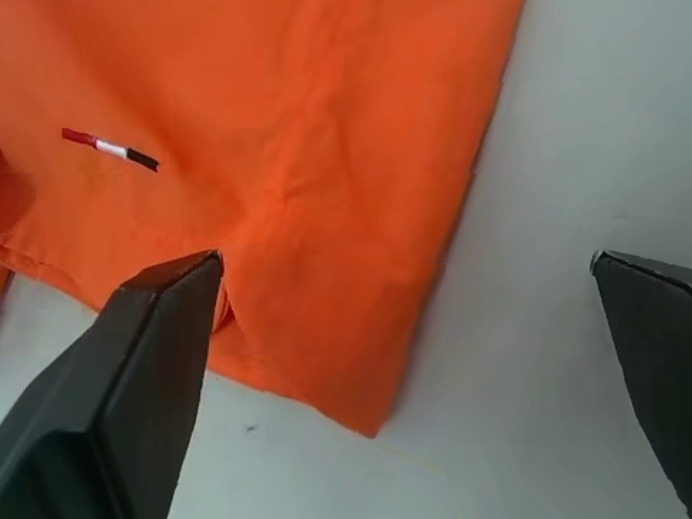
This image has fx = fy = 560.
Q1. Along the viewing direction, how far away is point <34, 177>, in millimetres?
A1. Approx. 190 millimetres.

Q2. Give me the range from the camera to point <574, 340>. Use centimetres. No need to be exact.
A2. Approx. 10 centimetres.

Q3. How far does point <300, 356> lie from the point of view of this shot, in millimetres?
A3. Approx. 111 millimetres.

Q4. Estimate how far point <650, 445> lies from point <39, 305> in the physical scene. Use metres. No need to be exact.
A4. Approx. 0.21 metres.

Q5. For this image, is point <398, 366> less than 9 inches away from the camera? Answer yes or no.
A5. Yes.

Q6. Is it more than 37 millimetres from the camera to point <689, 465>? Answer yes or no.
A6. Yes.

